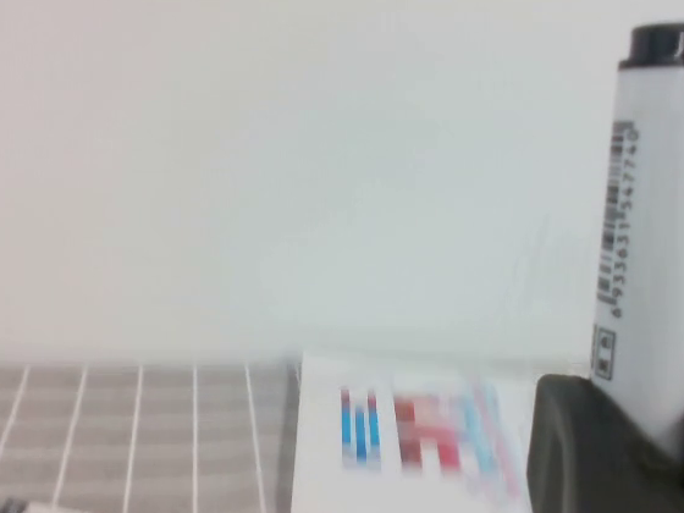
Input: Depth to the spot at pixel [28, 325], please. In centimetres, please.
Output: 67.8 centimetres.
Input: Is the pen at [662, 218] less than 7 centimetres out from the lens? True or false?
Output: False.
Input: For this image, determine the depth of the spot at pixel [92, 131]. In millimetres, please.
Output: 609 millimetres.
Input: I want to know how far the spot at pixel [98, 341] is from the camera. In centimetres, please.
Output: 69.2 centimetres.
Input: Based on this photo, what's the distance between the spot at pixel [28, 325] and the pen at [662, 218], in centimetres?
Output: 66.7 centimetres.
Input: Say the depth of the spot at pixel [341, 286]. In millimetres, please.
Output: 697 millimetres.
